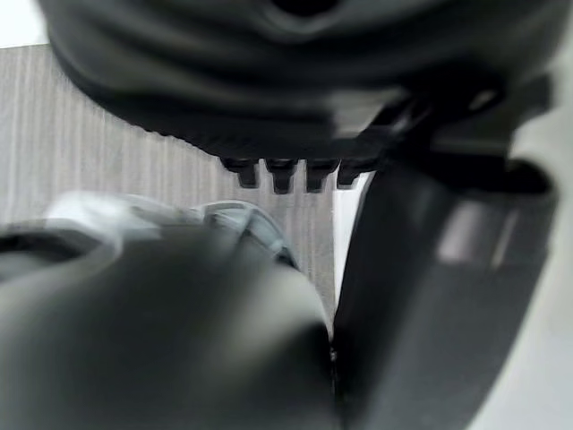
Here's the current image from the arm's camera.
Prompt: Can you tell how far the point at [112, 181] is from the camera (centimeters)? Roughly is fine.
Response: The camera is separated from the point at [112, 181] by 61 centimeters.

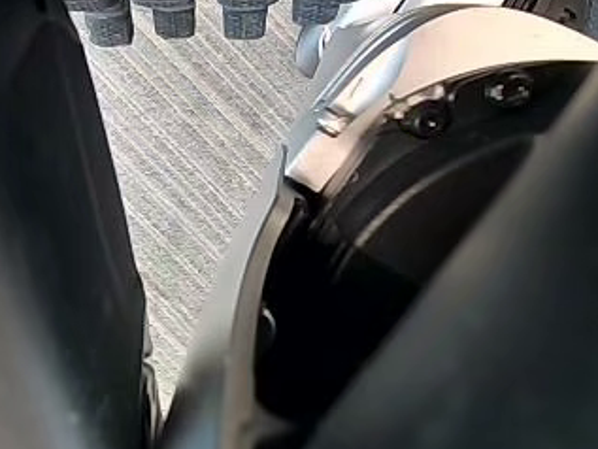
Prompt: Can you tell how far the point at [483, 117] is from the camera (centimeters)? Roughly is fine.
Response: The camera is separated from the point at [483, 117] by 15 centimeters.

